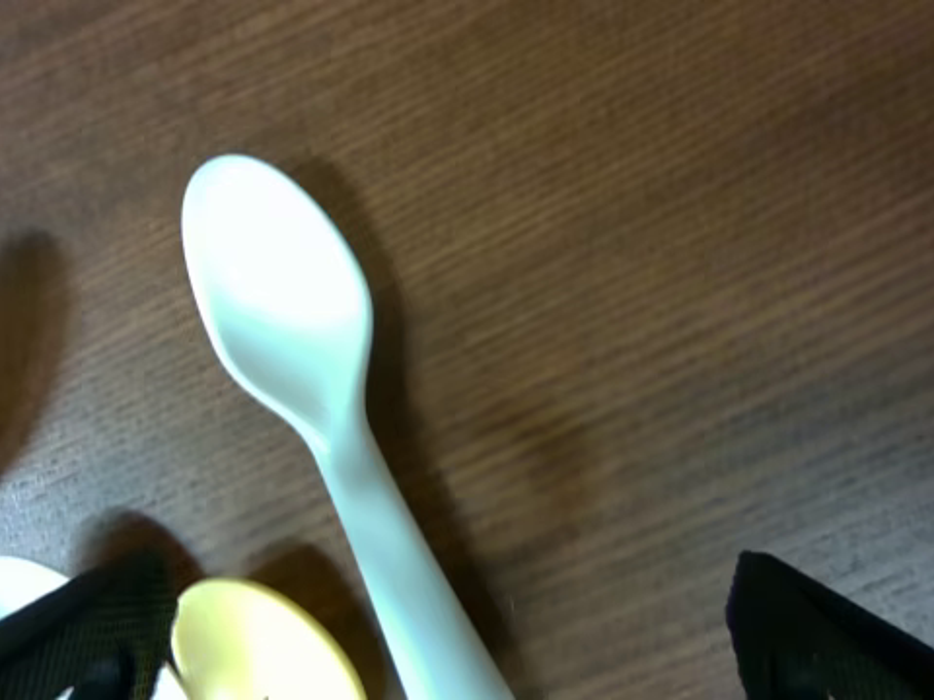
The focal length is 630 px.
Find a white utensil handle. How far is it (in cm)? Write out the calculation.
Pixel: (444, 664)
Edges: (369, 593), (434, 558)
Size in the image = √((434 - 369)² + (593 - 558)²) = 74 px
Real size ≈ 1.5 cm
Depth = focal length · real size / size in the image = 630 · 1.5 / 74 = 12.8 cm
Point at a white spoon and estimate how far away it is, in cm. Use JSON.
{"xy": [281, 288], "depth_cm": 13.3}
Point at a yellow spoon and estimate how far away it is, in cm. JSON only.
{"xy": [257, 652], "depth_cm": 12.7}
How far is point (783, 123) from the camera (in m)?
0.131
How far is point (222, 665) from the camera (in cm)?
12.8
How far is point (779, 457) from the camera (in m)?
0.128
